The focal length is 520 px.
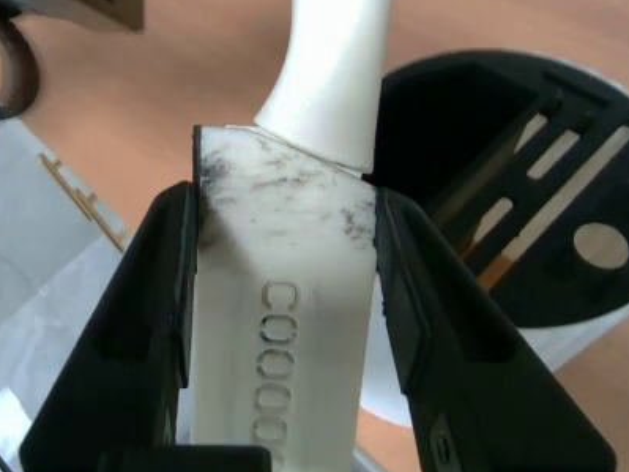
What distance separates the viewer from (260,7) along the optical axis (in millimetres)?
613

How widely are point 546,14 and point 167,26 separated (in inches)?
16.83

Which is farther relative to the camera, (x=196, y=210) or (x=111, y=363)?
(x=196, y=210)

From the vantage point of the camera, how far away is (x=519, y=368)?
86 mm

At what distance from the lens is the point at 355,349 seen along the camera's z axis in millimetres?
131

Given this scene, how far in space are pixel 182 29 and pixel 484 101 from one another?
0.458 m

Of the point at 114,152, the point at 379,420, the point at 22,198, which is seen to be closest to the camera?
the point at 379,420

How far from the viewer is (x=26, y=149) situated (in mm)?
1038

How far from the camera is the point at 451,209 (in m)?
0.225

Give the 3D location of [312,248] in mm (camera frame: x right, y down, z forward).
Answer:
(-1, 3, 123)

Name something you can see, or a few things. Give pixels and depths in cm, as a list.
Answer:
- flat speckled blade [287, 297]: 12.4 cm

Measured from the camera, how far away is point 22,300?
1.284 metres

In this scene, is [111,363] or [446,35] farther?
[446,35]

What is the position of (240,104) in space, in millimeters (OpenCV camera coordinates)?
(-80, -138, 532)

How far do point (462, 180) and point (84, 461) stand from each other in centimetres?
19.7

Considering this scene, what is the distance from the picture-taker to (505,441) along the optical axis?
0.243ft

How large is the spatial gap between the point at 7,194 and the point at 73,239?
260 millimetres

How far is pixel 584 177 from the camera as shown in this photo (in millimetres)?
230
